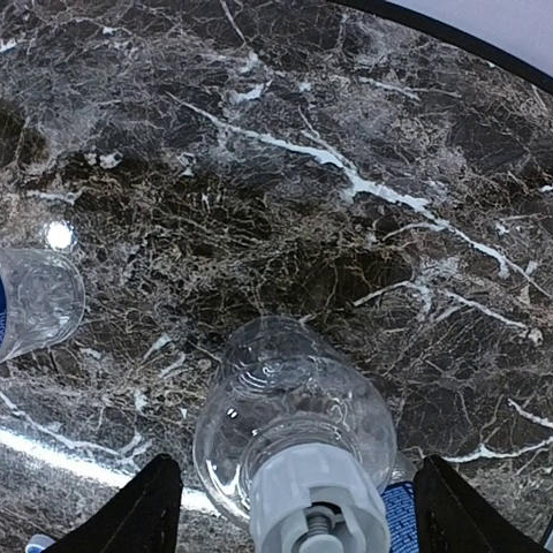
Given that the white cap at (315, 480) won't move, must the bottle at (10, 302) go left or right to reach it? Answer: right
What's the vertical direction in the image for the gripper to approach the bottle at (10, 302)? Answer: up
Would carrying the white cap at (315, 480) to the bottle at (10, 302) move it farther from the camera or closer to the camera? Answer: farther
